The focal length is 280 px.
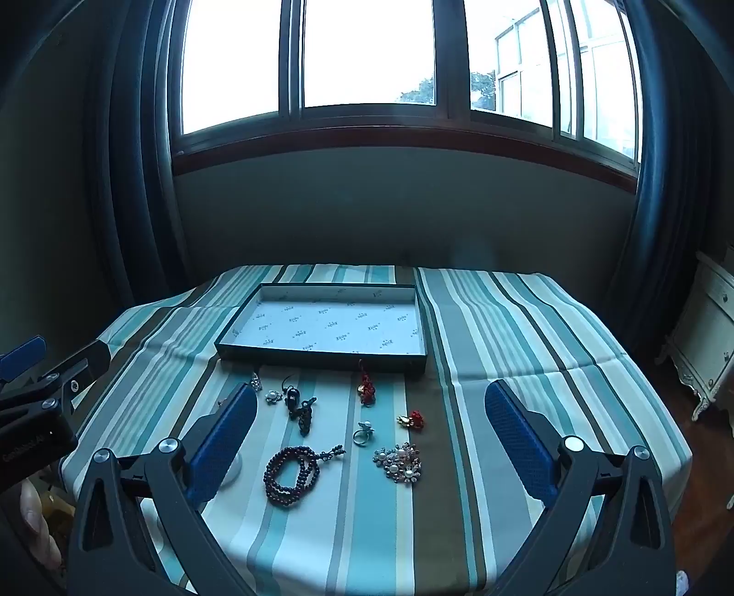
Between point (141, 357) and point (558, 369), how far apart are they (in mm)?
756

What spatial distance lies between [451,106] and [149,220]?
1159 mm

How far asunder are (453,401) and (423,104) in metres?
0.996

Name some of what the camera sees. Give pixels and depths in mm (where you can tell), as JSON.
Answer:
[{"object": "red knot charm", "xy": [366, 389], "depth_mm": 360}, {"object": "black pendant cord", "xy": [293, 396]}, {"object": "ring", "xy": [363, 433]}, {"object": "table", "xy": [527, 329], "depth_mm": 475}, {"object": "dark bead bracelet", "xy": [291, 474]}, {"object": "pearl brooch", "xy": [399, 462], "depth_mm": 269}]

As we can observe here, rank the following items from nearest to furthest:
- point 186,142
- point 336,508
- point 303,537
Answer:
1. point 303,537
2. point 336,508
3. point 186,142

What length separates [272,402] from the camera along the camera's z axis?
35.1 cm

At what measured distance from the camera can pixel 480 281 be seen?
2.245 feet

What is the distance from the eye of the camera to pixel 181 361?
1.335 feet

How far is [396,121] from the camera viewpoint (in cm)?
79.4

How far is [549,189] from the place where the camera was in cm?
81.8

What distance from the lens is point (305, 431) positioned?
308 millimetres

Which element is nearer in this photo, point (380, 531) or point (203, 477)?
point (203, 477)

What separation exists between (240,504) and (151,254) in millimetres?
935

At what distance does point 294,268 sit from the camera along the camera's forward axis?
2.494ft

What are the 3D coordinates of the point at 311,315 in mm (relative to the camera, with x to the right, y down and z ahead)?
(-114, 15, 532)

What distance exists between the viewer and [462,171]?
82.2 cm

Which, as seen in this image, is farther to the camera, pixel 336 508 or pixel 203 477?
pixel 336 508

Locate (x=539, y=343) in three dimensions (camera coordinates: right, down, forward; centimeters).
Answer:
(30.4, 6.5, 43.9)
